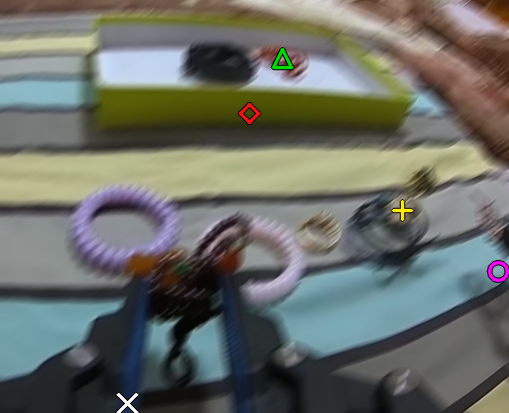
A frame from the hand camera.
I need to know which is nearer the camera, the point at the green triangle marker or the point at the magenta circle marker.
The point at the magenta circle marker.
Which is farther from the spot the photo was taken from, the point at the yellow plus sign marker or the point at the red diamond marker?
The point at the red diamond marker.
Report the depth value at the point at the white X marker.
About 6.4 centimetres.
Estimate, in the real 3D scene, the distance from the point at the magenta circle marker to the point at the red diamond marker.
About 22.3 centimetres.
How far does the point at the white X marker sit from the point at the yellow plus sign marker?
About 20.7 centimetres.
